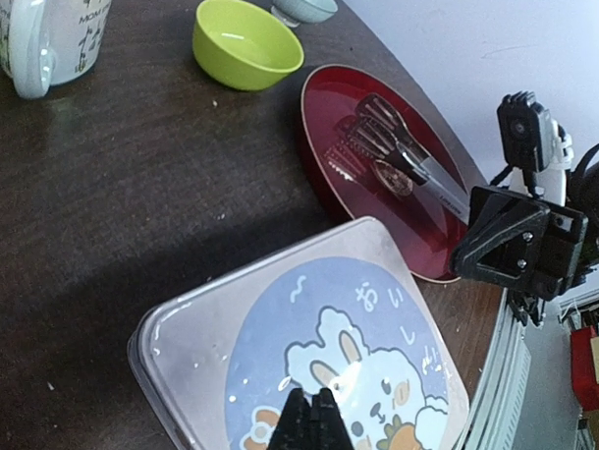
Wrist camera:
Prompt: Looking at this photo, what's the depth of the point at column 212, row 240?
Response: 22.2cm

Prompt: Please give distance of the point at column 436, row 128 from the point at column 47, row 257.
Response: 62.2cm

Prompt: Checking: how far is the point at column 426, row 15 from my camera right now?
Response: 59.5cm

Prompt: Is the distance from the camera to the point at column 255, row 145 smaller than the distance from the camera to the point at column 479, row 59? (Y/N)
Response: Y

